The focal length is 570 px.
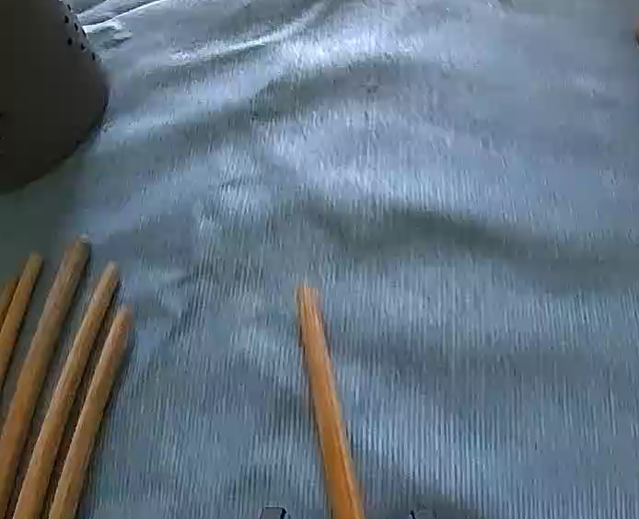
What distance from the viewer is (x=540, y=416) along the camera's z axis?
0.127 metres

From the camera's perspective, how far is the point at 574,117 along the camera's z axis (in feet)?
0.568

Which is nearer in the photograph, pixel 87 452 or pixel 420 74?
pixel 87 452

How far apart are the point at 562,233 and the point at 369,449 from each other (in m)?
0.082

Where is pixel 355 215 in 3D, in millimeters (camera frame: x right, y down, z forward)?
(10, -13, 163)

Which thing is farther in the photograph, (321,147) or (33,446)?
(321,147)

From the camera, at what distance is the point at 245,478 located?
13.1 cm

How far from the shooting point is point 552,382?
0.131m

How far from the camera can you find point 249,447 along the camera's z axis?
5.31 inches

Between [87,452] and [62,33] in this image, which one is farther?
[62,33]

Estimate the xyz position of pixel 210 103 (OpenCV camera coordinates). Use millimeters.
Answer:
(-39, -58, 200)

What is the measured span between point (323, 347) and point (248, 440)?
3.0cm

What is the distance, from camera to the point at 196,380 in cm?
14.7

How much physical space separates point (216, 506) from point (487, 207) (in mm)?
110

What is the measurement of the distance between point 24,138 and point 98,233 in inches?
1.99

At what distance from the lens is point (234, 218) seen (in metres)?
0.170

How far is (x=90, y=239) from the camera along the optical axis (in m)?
0.179

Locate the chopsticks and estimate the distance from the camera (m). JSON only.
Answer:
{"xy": [36, 470], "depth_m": 0.136}
